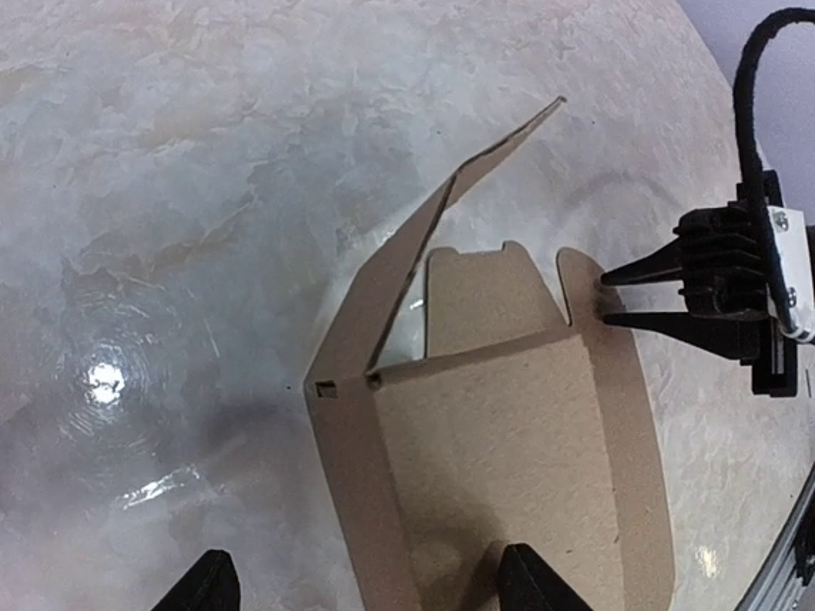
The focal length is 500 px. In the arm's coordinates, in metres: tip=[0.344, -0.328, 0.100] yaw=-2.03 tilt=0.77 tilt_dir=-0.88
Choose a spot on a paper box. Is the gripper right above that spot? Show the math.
Paper box: at (512, 436)
Where the gripper would land: (277, 513)
Gap right in the picture ≈ 0.030 m
Gap up in the picture ≈ 0.027 m
Picture right, in the arm's axes = (cos(yaw), sin(yaw)) = (cos(-2.03), sin(-2.03)) = (-0.443, -0.896)
Picture up, in the arm's axes = (-sin(yaw), cos(yaw)) = (0.896, -0.443)
Move = gap right * picture right + gap up * picture up = 0.030 * (-0.443, -0.896) + 0.027 * (0.896, -0.443) = (0.011, -0.039) m
Goal = tip + move = (0.344, -0.328) + (0.011, -0.039) = (0.355, -0.367) m
Length of the move = sqrt(0.011^2 + (-0.039)^2) = 0.041 m
Lined up (within 0.02 m)? 0.041 >= 0.02, so no
